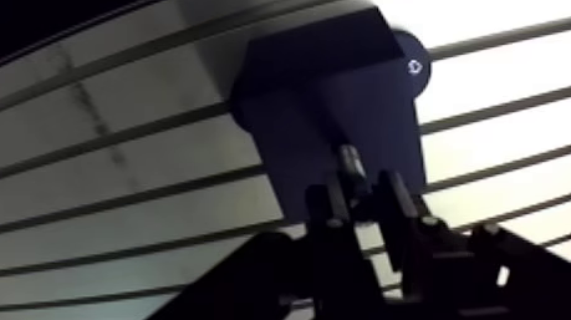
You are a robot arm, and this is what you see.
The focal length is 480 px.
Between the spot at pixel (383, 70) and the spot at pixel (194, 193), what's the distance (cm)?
17.6 cm.
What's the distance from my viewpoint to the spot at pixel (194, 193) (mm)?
325 mm.
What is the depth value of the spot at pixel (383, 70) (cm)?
19.6 cm.
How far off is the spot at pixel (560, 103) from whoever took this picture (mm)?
284 mm.
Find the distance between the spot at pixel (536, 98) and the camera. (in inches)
11.3 in.
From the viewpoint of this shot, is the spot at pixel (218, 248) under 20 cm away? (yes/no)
No.
